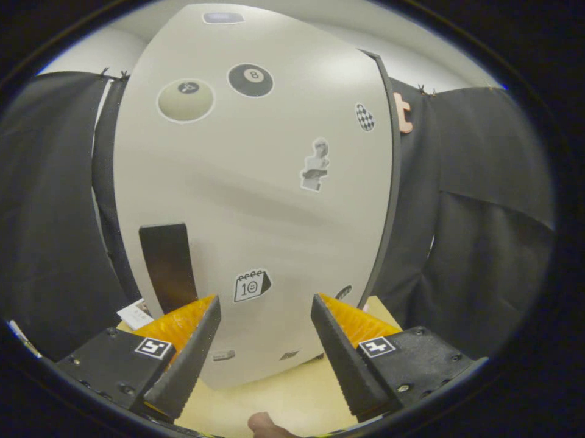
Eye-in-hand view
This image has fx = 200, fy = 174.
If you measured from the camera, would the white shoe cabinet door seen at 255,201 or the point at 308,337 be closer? white shoe cabinet door seen at 255,201
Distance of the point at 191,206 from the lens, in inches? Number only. 5.6
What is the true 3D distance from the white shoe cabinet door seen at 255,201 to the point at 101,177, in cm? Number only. 88.6
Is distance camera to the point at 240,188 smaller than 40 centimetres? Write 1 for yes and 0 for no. 1
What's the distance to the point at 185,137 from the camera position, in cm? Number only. 12.3
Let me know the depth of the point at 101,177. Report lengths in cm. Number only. 54.8
